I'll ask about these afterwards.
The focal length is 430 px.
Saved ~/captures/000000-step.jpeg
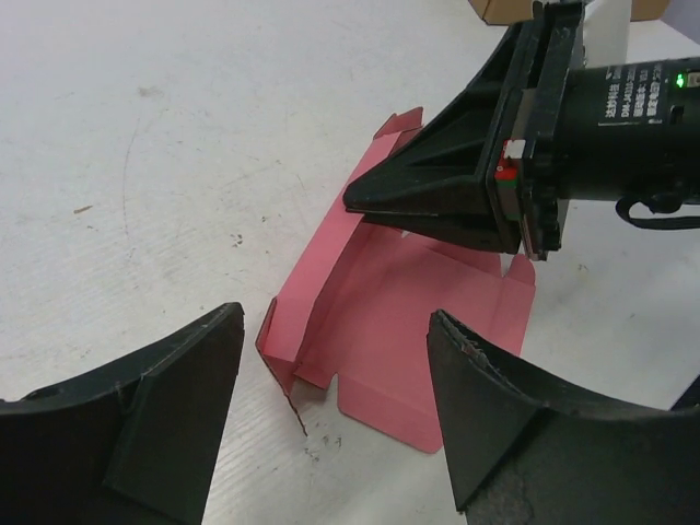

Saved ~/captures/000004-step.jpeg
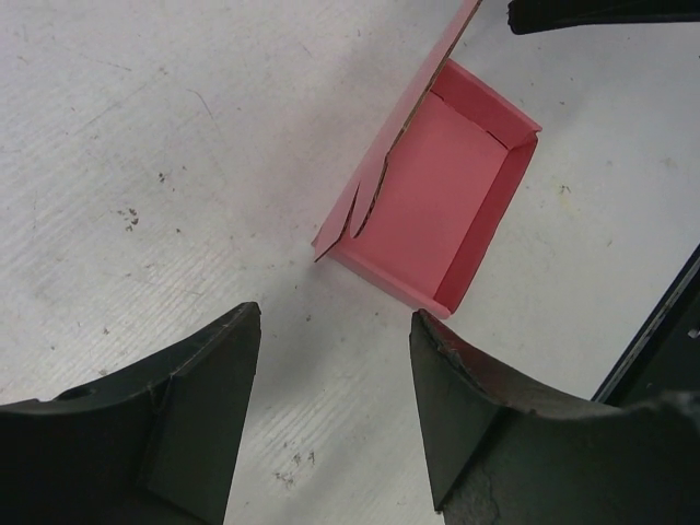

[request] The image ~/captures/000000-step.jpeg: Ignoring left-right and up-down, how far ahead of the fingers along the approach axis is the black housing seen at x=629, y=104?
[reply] 6.7 centimetres
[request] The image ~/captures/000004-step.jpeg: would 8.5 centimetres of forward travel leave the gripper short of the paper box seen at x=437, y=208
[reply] Yes
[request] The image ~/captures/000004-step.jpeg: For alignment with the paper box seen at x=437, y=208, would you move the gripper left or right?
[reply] Right
